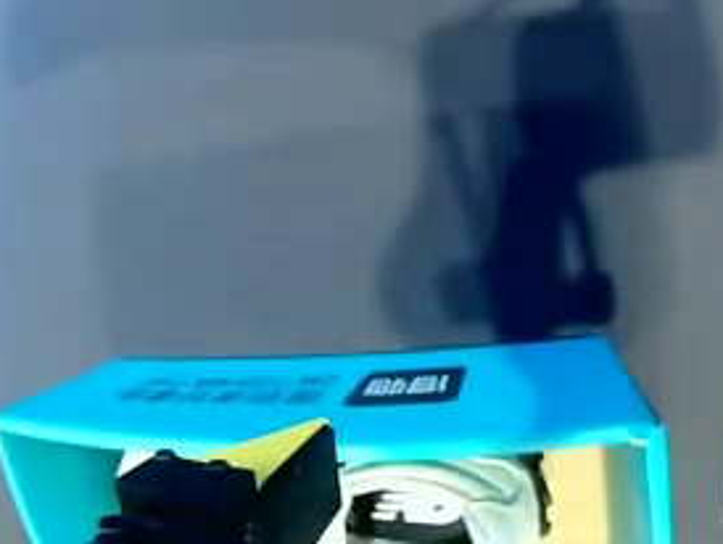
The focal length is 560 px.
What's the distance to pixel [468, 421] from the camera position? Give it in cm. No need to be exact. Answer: 22 cm.
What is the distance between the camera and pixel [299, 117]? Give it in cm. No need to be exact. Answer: 35 cm.
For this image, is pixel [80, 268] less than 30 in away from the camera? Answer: Yes.
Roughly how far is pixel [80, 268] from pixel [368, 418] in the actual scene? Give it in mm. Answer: 302 mm.
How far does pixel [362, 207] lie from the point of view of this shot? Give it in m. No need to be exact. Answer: 0.35 m.
